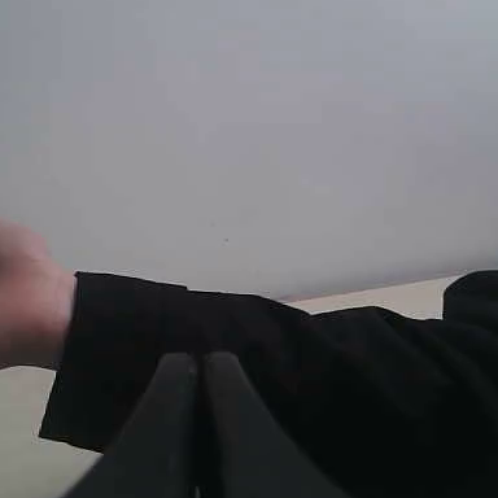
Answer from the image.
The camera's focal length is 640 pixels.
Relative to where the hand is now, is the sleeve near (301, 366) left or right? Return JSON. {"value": "right"}
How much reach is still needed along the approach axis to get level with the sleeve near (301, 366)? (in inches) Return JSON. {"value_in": 5.9}
